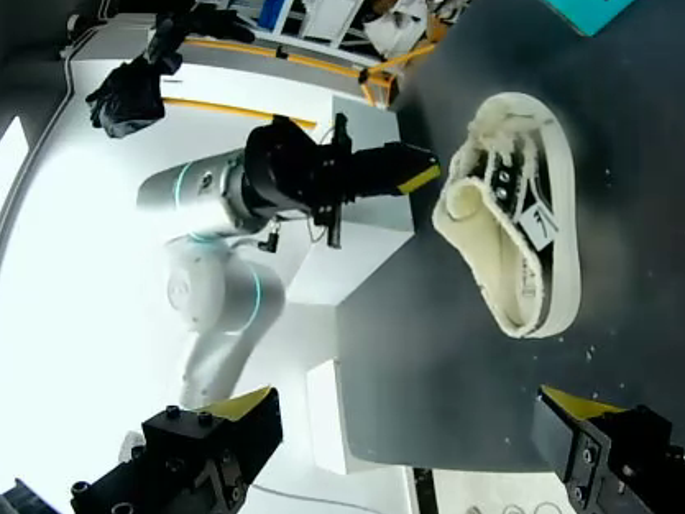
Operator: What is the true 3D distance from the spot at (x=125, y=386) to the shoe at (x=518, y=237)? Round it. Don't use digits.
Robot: one hundred sixty-seven centimetres
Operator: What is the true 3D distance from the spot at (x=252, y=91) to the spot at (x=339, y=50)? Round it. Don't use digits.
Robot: seventy centimetres
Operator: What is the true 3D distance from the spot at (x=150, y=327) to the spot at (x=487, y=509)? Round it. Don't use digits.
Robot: one hundred seventy-three centimetres
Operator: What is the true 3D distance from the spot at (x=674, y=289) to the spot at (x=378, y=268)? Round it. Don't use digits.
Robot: fifty-one centimetres
